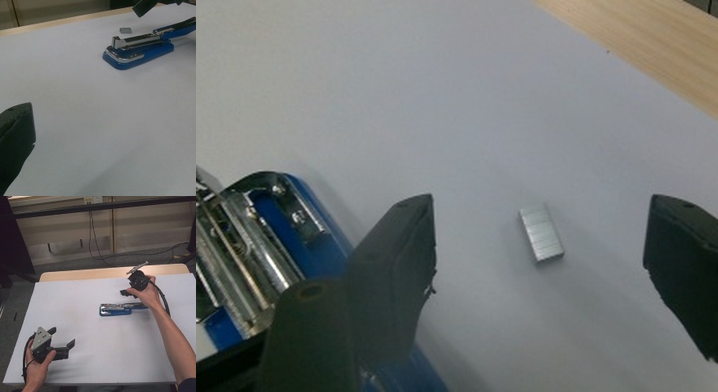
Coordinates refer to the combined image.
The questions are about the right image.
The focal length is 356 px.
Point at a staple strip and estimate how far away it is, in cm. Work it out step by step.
Position in the image: (540, 232)
Endpoints: (531, 206), (550, 259)
Size in pixels = sqrt((550 - 531)^2 + (259 - 206)^2) = 56 px
Physical size ≈ 2.4 cm
Distance from the camera = focal length * physical size / size in pixels = 356 * 2.4 / 56 = 15.3 cm
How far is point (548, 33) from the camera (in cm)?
21.0
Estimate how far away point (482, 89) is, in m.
0.19
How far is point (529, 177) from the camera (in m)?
0.17
